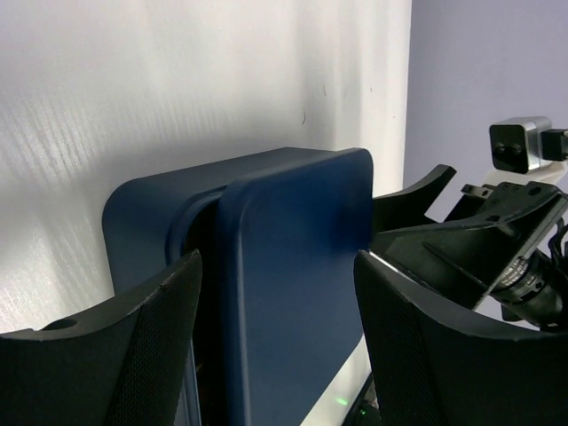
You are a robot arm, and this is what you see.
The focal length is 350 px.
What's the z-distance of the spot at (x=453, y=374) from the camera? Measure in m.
0.06m
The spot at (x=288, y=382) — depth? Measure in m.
0.22m
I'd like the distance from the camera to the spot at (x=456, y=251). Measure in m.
0.23m
